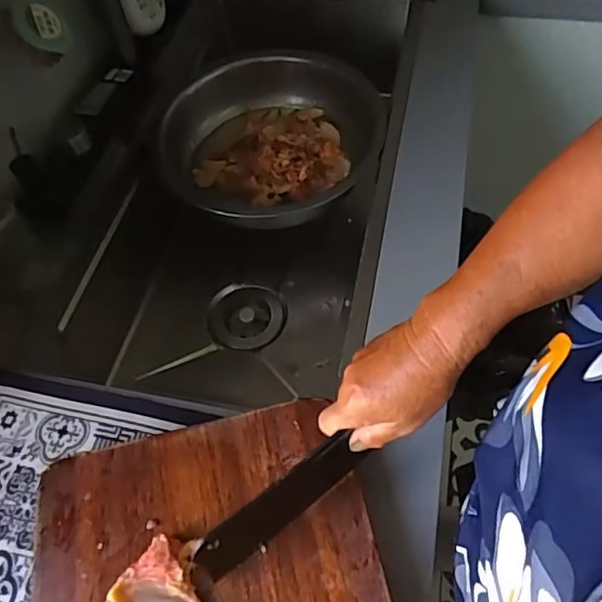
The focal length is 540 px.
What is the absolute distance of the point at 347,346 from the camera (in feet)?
2.072

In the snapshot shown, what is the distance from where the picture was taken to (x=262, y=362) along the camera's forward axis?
2.679ft

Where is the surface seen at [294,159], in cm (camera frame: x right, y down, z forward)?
(-0.9, -21.7, 82.4)

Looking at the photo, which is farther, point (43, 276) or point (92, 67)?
point (92, 67)

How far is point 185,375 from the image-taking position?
813 mm

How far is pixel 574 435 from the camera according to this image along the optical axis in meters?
0.247

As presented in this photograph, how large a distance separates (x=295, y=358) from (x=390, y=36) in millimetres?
624

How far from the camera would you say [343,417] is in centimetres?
40.4

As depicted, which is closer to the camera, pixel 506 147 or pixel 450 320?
pixel 450 320

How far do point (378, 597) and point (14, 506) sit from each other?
1.120ft

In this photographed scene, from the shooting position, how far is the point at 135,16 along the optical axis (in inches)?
31.15

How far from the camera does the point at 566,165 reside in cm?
34.6

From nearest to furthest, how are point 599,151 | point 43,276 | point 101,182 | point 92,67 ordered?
point 599,151 < point 43,276 < point 101,182 < point 92,67

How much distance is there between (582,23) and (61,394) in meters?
0.974

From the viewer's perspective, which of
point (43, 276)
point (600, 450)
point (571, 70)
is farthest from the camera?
point (571, 70)

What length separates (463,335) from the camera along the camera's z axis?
14.53 inches

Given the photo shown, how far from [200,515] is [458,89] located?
2.696ft

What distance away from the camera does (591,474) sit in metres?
0.234

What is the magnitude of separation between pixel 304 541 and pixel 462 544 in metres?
0.126

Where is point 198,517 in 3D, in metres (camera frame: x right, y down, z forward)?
(-0.086, 0.184, 0.469)

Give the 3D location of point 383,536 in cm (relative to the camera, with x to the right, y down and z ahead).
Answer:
(18.3, 51.8, 120.5)

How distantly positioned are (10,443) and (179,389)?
279 mm

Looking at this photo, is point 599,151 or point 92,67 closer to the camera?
point 599,151
